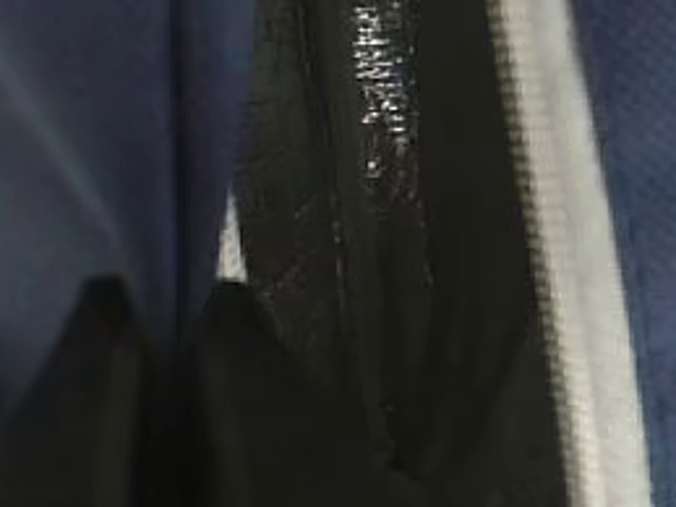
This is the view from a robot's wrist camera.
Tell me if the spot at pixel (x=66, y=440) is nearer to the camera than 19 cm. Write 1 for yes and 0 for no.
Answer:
1
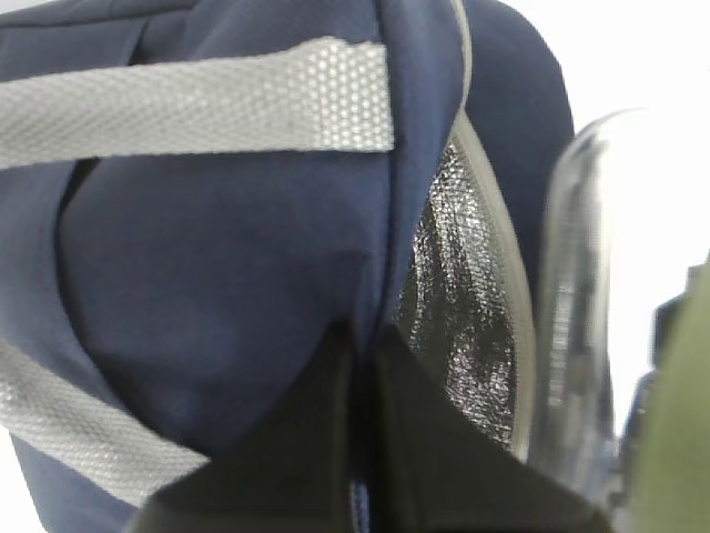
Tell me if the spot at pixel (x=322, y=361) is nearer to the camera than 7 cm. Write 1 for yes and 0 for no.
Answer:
0
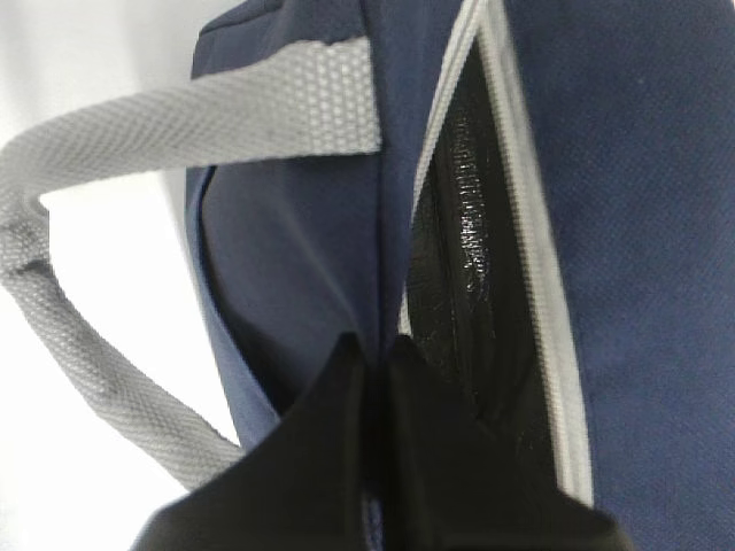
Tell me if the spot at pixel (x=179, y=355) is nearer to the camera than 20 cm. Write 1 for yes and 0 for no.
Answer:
0
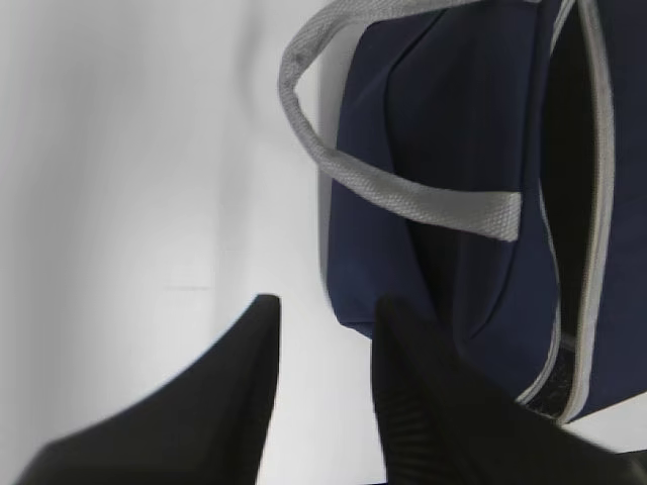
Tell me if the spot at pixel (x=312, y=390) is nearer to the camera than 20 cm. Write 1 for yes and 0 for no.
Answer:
0
